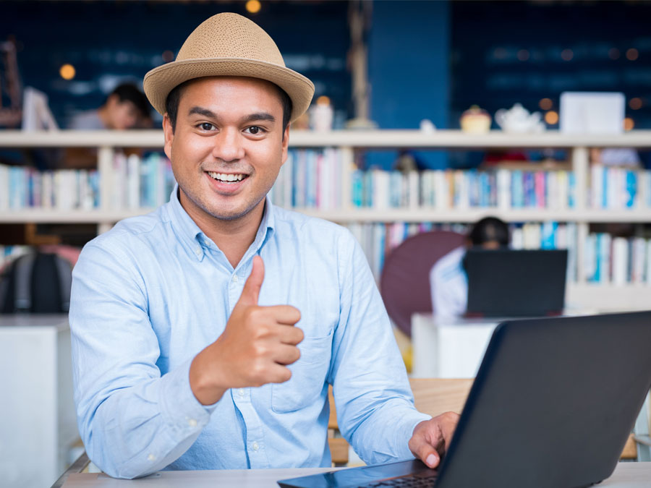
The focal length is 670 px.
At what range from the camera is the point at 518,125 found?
12.5 feet

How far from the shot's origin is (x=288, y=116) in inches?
55.1

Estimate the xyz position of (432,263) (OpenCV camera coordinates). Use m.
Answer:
(0.61, 0.11, 3.81)

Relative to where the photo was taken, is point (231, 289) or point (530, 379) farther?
point (231, 289)

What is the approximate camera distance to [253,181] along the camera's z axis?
1.23 m

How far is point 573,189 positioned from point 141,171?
243cm

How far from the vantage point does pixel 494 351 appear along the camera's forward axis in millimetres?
654

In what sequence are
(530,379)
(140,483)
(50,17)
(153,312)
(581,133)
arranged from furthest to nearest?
(50,17)
(581,133)
(153,312)
(140,483)
(530,379)

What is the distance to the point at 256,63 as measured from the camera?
1.17 m

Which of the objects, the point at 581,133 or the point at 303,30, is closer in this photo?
the point at 581,133

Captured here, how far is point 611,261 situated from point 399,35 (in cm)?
250

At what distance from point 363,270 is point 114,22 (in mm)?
6547

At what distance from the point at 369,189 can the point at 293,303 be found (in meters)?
2.59

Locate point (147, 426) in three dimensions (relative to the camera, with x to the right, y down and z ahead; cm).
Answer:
(-23, 23, 86)

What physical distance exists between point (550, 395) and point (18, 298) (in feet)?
9.14

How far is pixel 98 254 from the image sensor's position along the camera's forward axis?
44.1 inches

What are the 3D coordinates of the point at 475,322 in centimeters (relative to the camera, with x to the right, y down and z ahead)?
(62, 33, 278)

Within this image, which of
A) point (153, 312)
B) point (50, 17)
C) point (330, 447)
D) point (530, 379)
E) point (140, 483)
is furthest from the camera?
point (50, 17)

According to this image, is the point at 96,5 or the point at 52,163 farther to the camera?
the point at 96,5

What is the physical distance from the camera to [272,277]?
127 cm

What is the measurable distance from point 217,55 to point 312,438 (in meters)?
0.71

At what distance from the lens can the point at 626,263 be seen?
384cm

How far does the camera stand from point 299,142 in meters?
3.68
